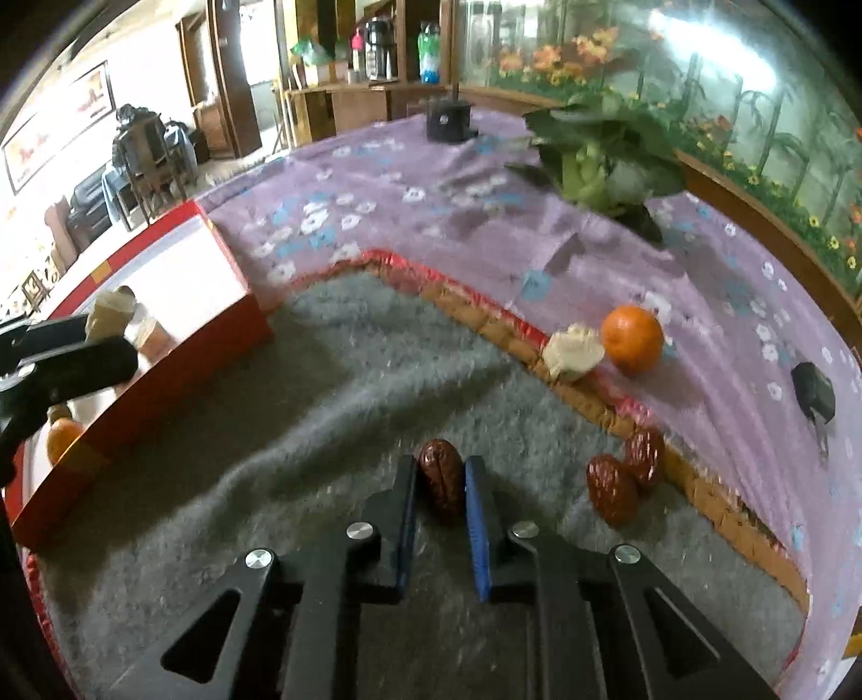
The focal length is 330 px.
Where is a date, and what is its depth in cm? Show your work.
Location: (442, 477)
Opposite edges: (432, 438), (456, 521)
Apparent span = sqrt((456 - 432)**2 + (521 - 438)**2) = 86 px
Real span ~ 3.1 cm
Depth = focal length * real span / apparent span = 330 * 3.1 / 86 = 11.9 cm
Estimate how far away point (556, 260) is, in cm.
19.8
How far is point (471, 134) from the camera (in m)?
0.348
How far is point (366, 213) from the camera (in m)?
0.237
